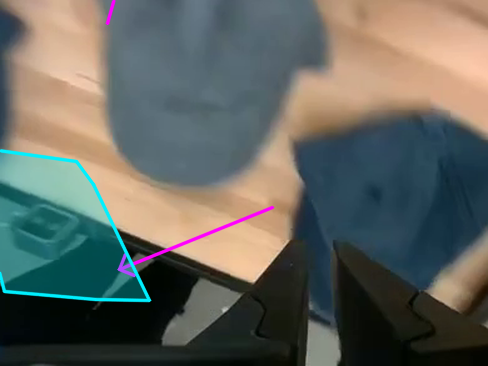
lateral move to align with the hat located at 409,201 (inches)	right by 3.8
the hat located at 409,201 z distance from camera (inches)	14.0
